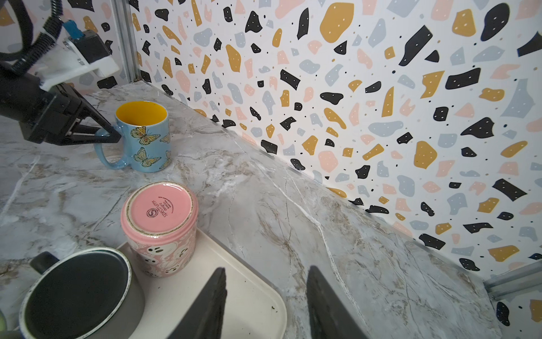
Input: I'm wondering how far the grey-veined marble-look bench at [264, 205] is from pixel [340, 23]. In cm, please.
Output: 38.1 centimetres
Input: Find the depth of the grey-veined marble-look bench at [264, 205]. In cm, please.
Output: 43.6 centimetres
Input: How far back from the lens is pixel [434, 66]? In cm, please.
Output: 34.3 centimetres
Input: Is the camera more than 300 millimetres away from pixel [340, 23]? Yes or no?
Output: yes
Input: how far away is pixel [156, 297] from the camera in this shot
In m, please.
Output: 0.270 metres
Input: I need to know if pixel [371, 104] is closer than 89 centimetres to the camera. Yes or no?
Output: yes
